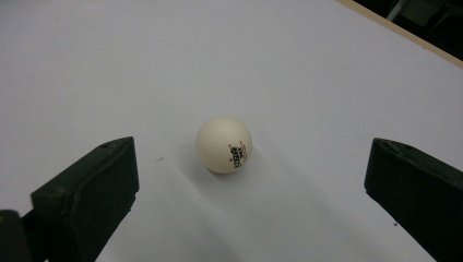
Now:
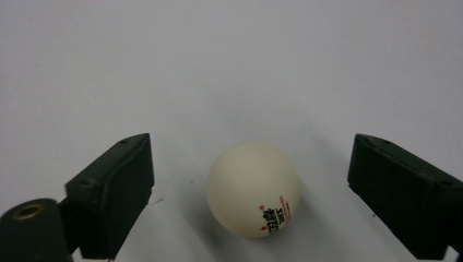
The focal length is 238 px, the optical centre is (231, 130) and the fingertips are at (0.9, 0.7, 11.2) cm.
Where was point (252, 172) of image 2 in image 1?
[224, 128]
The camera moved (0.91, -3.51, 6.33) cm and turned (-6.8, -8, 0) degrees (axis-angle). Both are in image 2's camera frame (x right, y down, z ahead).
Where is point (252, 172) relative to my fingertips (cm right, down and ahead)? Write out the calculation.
Match in image 1: (224, 128)
Lens distortion: small
Without the rotation = (224, 128) rotated by (6.8, 8, 0) degrees = (257, 99)
Parallax in y = 99 - 172 = -73 px
Pixels from centre = 99 - 130 = -31 px
Depth = (focal length × move down - pixels from centre × move ahead) / parallax = (238 × (-3.51) - (-31) × 6.33) / (-73) = (-835.38 - (-196.23)) / (-73) = -639.15 / (-73) = 8.8 cm
Right of the camera = (x - centre x) × depth / focal length = (252 - 231) × 8.8 / 238 = 0.8 cm
Down from the camera = (y - centre y) × depth / focal length = (172 - 130) × 8.8 / 238 = 1.6 cm
Offset = (right, down, depth) - fingertips = (0.8, 1.6, 8.8) - (0.9, 0.7, 11.2) = (-0.1, 0.9, -2.4) cm
Is that point where the fingertips would close? maybe
